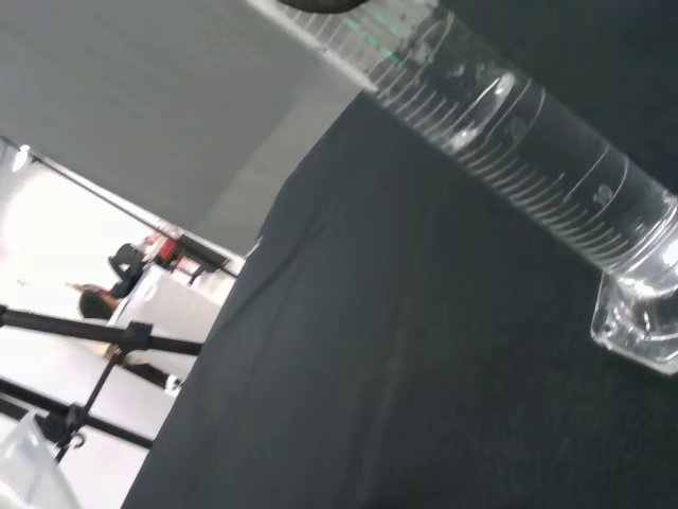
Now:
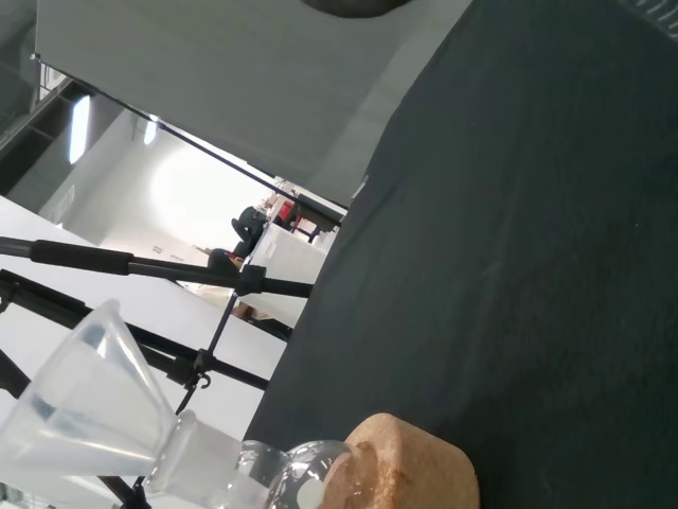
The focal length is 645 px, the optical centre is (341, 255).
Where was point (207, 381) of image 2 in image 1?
[81, 440]
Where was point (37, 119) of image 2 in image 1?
out of view
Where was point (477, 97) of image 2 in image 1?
[372, 186]
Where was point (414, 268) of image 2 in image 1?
[312, 349]
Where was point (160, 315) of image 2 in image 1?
[22, 359]
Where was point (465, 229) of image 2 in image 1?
[362, 319]
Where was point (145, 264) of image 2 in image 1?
[23, 317]
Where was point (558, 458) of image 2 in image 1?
out of view
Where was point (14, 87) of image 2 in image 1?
out of view
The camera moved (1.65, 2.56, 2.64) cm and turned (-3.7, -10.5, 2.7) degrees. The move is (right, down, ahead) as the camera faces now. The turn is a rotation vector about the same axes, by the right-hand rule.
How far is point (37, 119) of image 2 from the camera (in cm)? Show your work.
Same point in image 1: out of view, so can't triangulate
Depth ≈ 577.6 cm
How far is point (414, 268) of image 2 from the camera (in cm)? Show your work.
Same point in image 1: (312, 349)
Lens distortion: small
With the camera's turn undone = (312, 349) rotated by (3.7, 10.5, -2.7) degrees = (434, 306)
Shift in y = 306 − 268 = 38 px
Pixels from centre = 306 − 255 = 51 px
Depth = (focal length × move down − pixels from centre × move ahead) / shift = (645 × 2.56 − 51 × 2.64) / 38 = (1651.2 − 134.64) / 38 = 1516.56 / 38 = 39.9 cm
